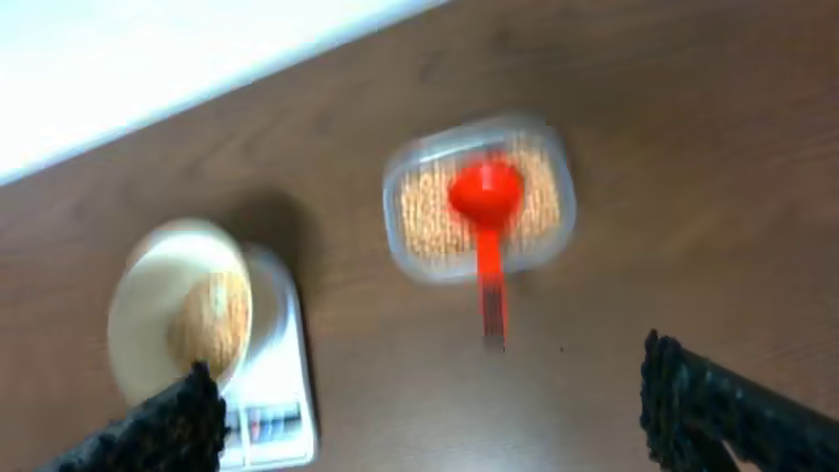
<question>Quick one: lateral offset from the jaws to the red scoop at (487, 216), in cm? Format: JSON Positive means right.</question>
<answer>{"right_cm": 6.1}</answer>
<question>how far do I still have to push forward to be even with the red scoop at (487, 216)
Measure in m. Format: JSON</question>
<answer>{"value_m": 0.275}</answer>
